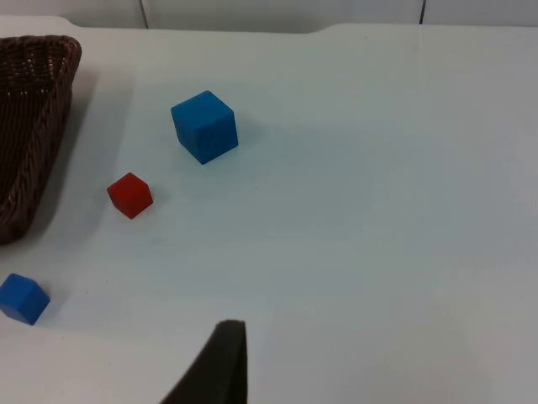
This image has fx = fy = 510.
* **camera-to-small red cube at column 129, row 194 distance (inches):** 20
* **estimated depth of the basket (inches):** 25
